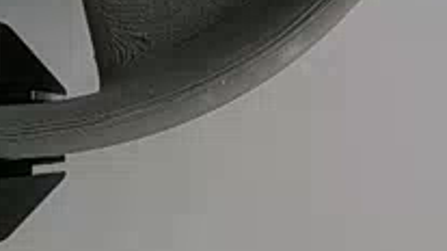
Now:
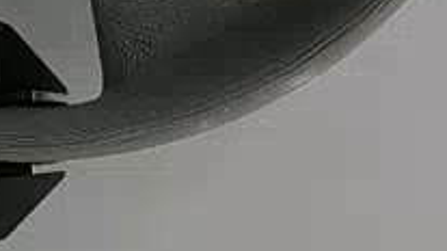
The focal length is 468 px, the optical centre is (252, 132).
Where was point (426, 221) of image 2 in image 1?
[348, 164]
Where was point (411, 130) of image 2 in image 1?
[326, 108]
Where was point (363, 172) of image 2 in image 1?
[301, 139]
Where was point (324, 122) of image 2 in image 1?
[270, 113]
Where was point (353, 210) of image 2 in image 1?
[300, 166]
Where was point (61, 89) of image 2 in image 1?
on the gripper
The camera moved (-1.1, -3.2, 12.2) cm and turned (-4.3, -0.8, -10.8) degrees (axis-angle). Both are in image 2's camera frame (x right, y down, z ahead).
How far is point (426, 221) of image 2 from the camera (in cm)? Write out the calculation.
Match in image 1: (348, 164)
Lens distortion: small
Corrected for the turn = (348, 164) rotated by (4.3, 0.8, 10.8) degrees = (350, 147)
Shift in x = 350 - 426 = -76 px
Pixels from centre = 350 - 252 = 98 px
Depth = (focal length * move right - pixels from centre * move ahead) / shift = (468 * (-1.1) - 98 * 12.2) / (-76) = (-514.8 - 1195.6) / (-76) = -1710.4 / (-76) = 22.5 cm
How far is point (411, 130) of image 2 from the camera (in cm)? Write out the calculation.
Match in image 1: (326, 108)
Lens distortion: small
Corrected for the turn = (326, 108) rotated by (4.3, 0.8, 10.8) degrees = (340, 88)
Shift in x = 340 - 411 = -71 px
Pixels from centre = 340 - 252 = 88 px
Depth = (focal length * move right - pixels from centre * move ahead) / shift = (468 * (-1.1) - 88 * 12.2) / (-71) = (-514.8 - 1073.6) / (-71) = -1588.4 / (-71) = 22.4 cm
